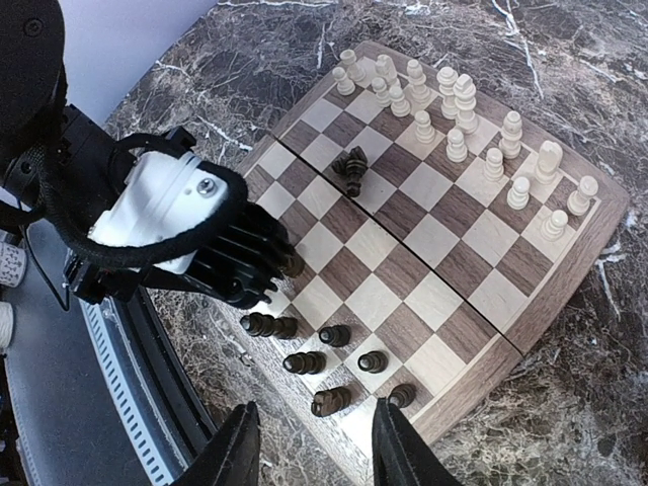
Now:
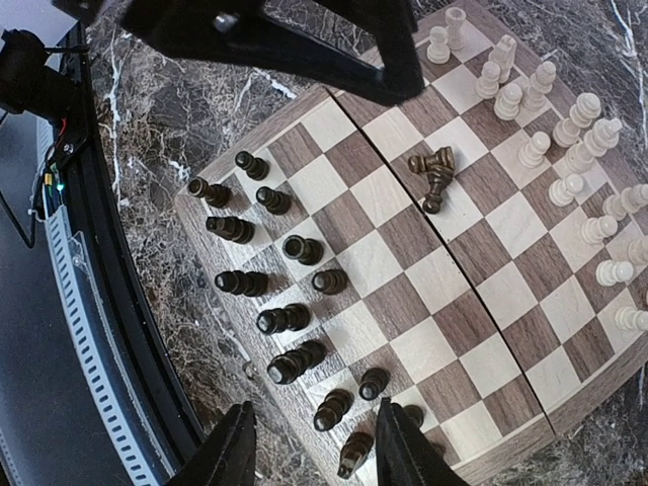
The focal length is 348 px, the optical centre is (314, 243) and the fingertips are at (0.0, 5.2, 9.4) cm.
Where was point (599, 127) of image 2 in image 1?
[455, 86]
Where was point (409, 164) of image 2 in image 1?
[333, 168]
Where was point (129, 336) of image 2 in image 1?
[152, 364]
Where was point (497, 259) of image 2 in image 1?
[415, 215]
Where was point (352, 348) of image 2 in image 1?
[317, 315]
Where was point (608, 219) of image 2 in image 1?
[493, 151]
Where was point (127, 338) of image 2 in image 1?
[151, 366]
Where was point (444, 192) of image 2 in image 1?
[362, 179]
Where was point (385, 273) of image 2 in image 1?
[331, 250]
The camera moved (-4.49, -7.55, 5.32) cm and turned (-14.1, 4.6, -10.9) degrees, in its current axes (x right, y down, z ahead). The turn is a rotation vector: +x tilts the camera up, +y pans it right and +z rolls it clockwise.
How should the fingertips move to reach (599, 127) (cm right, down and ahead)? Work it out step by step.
In image 1: (455, 86)
Lens distortion: too large to triangulate
Depth ≈ 13.1 cm
Right of the camera ≈ 14.8 cm
Down from the camera ≈ -6.1 cm
From the fingertips = (right, down, depth) − fingertips = (14.8, -6.1, 13.1) − (0.0, 5.2, 9.4) = (14.8, -11.3, 3.7) cm
Would closing now pinch that exact spot? no
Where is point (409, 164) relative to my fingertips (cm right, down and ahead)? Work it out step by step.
In image 1: (333, 168)
Lens distortion: small
Without the rotation = (333, 168) rotated by (14.1, -4.6, 10.9) degrees = (329, 75)
Disparity in y = 75 − 164 = -89 px
Pixels from centre = 75 − 243 = -168 px
Depth = (focal length × move down − pixels from centre × move ahead) / disparity = (348 × (-7.55) − (-168) × 5.32) / (-89) = (-2627.4 − (-893.76)) / (-89) = -1733.64 / (-89) = 19.5 cm
Right of the camera ≈ 5.6 cm
Down from the camera ≈ -4.7 cm
From the fingertips = (right, down, depth) − fingertips = (5.6, -4.7, 19.5) − (0.0, 5.2, 9.4) = (5.6, -9.9, 10.1) cm
Would closing now pinch that exact spot? no
